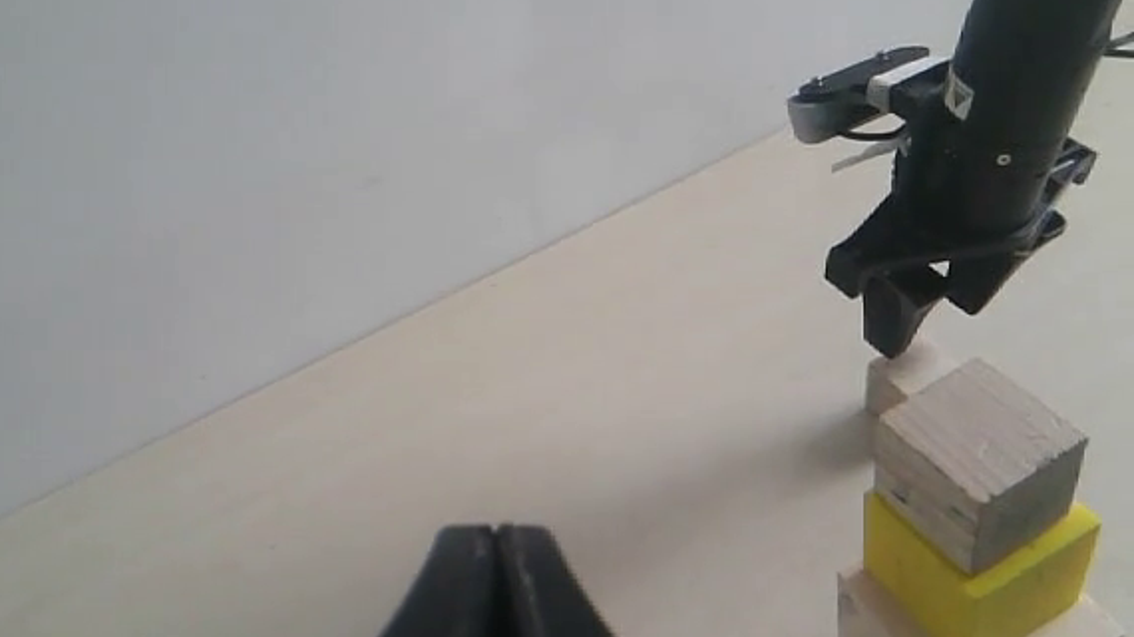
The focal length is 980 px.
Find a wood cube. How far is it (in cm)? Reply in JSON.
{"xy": [977, 462], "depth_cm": 34.7}
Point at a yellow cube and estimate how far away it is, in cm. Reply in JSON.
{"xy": [971, 616], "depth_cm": 37.4}
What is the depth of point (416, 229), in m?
0.728
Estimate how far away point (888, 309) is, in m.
0.527
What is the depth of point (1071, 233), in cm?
65.8
